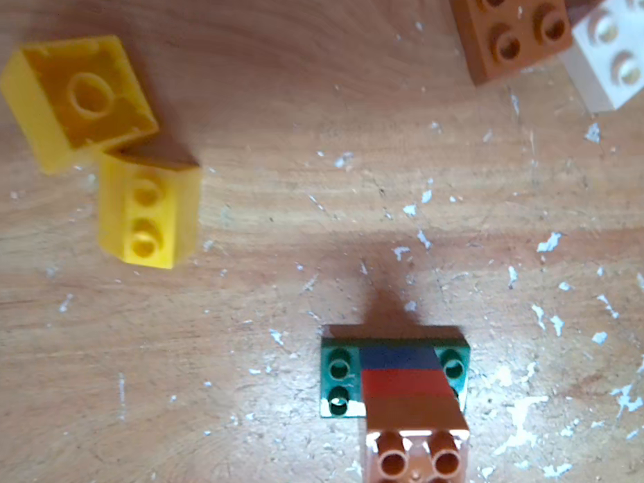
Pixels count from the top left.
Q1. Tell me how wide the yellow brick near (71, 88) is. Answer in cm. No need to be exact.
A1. 4

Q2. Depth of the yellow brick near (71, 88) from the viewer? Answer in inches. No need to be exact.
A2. 6

